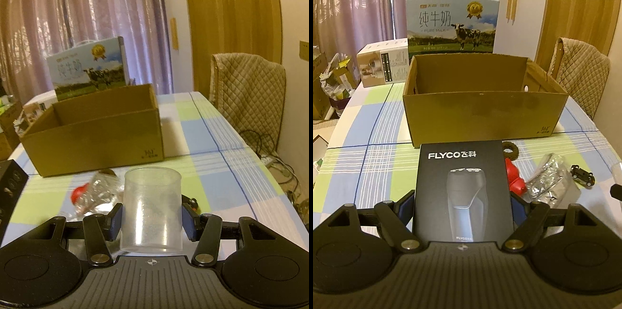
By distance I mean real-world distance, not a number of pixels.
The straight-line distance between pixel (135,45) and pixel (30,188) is 55.4 inches.
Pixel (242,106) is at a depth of 29.4 inches.
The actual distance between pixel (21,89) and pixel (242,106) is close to 79.1 inches.
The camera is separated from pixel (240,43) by 25.0 inches.
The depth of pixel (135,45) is 52.1 inches.
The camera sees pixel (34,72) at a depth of 53.3 inches.
